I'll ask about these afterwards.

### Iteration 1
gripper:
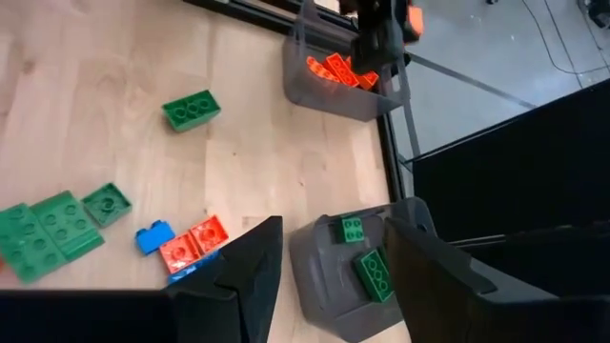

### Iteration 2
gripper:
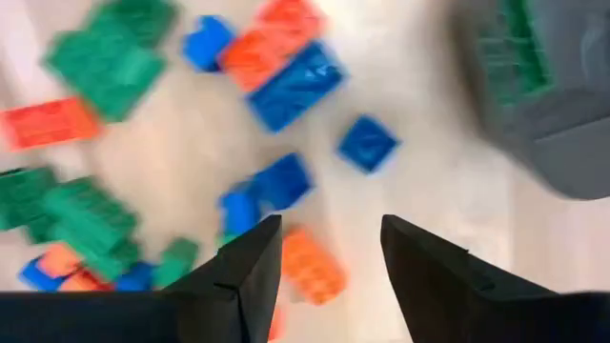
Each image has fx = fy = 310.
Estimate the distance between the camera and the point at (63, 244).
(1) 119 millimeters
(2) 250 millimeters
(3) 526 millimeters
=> 2
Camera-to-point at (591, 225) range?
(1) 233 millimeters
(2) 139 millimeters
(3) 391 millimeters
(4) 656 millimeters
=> 1
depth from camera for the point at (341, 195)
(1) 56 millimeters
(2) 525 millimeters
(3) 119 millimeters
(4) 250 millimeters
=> 4
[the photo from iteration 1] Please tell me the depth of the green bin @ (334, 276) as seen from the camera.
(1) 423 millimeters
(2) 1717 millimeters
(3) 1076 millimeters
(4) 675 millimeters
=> 1
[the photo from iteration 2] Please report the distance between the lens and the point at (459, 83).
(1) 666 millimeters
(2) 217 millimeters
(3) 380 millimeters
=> 2
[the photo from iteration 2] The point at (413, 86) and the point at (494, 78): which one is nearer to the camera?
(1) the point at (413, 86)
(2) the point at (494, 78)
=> 2
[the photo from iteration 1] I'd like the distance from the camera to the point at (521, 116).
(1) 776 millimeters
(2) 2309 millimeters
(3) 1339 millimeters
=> 3
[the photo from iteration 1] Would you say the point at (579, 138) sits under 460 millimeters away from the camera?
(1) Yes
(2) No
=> 2
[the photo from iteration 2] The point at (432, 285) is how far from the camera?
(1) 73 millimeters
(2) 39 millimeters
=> 1
